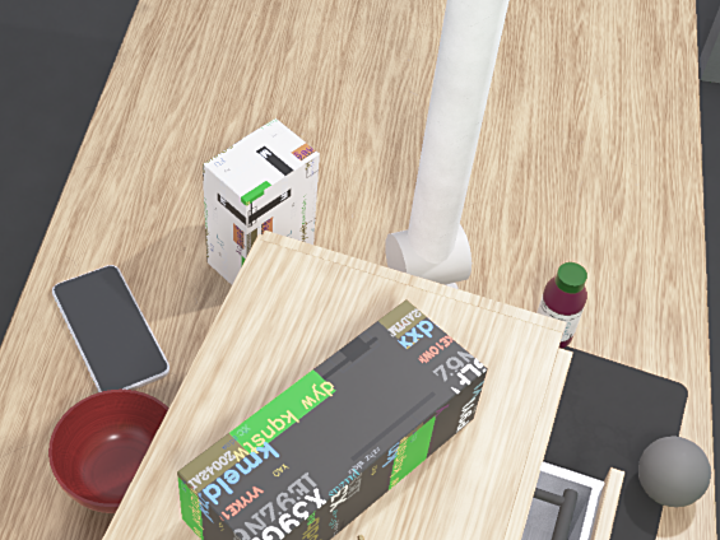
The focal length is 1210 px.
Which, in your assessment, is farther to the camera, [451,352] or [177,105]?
[177,105]

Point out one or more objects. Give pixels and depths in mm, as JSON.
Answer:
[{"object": "box", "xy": [258, 195], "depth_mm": 1178}, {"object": "ball", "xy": [674, 471], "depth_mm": 1130}, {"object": "bowl", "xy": [103, 446], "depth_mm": 1165}, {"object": "bottle", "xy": [566, 298], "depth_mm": 1219}]

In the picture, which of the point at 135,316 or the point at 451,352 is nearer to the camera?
the point at 451,352

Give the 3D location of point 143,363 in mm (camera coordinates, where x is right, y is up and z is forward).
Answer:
(-220, -95, 1224)

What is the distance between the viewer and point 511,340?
0.92 metres

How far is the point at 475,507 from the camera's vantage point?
83.6 centimetres

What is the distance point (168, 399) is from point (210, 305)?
0.407 ft

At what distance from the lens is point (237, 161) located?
47.25 inches

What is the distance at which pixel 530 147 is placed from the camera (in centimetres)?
146.2

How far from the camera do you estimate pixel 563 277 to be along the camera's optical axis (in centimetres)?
121.1

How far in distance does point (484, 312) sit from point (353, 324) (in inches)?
4.05

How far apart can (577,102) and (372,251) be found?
36.0 cm

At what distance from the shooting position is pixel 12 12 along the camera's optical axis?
2646 mm

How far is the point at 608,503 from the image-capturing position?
3.338ft

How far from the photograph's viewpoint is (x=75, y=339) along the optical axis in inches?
48.68

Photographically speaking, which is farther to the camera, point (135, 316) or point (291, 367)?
point (135, 316)

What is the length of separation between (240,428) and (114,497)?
399 millimetres

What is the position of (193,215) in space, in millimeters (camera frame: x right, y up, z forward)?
(-188, 61, 1359)
